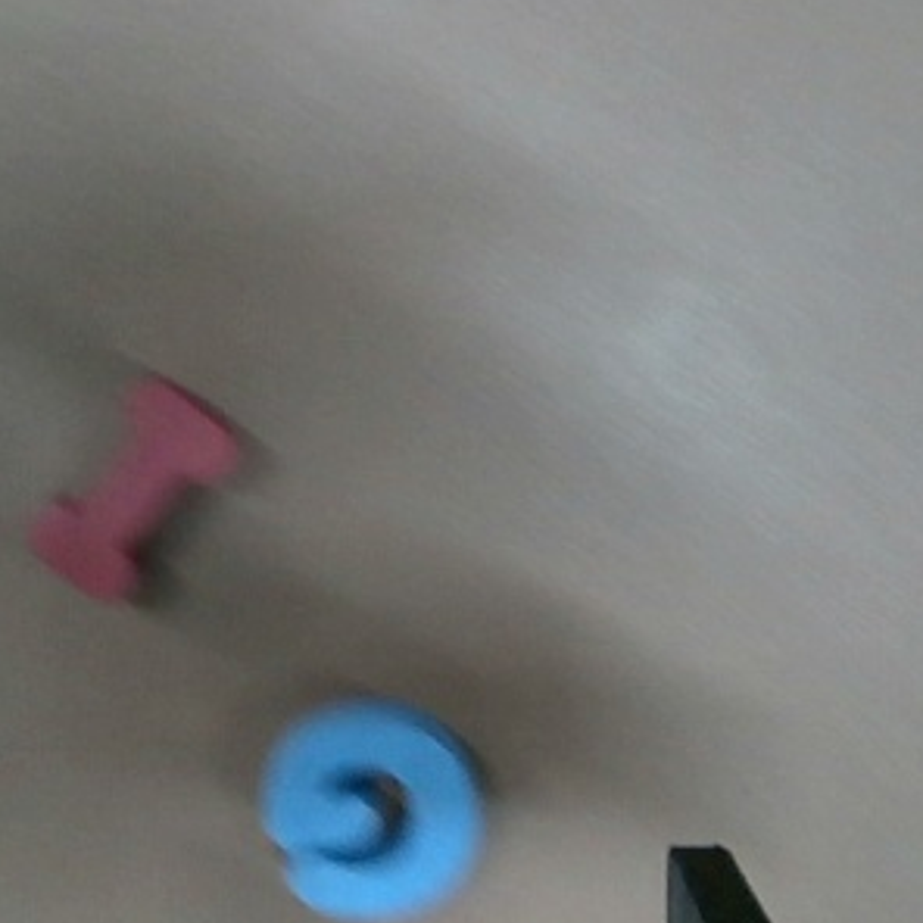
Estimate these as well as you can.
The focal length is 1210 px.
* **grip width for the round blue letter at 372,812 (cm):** 3.3
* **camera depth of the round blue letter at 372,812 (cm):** 18.6
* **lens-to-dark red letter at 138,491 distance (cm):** 17.7
